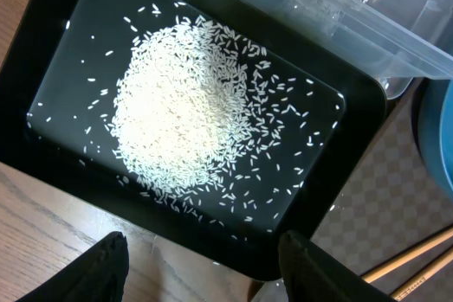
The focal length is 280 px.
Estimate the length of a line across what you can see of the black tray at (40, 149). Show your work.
Real size ≈ 27.8 cm
Opposite edges: (17, 33), (343, 183)
Size in the image = sqrt((343 - 17)^2 + (183 - 33)^2) = 359 px
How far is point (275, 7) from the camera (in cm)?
21.0
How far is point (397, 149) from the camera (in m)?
0.267
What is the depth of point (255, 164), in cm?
26.1
